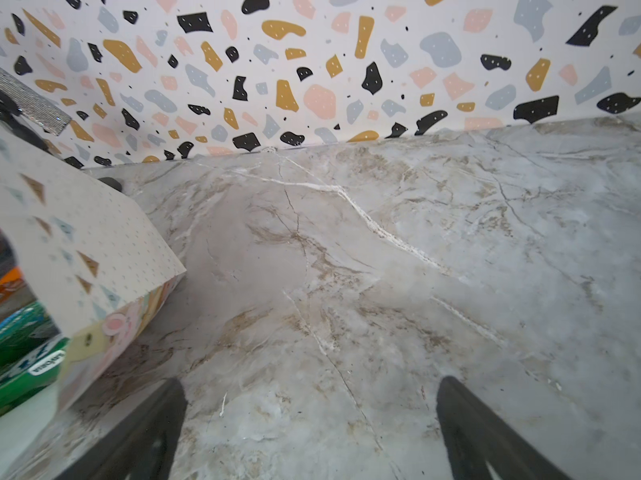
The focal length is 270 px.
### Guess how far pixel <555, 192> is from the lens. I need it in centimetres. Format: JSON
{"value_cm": 32.1}

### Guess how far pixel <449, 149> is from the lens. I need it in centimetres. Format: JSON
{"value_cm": 40.9}

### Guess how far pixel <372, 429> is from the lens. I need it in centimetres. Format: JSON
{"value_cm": 21.4}

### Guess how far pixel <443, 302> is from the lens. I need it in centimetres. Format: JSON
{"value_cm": 26.5}

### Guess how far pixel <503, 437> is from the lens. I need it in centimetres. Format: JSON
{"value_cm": 6.7}

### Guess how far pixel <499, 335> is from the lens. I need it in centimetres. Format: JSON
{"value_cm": 23.7}

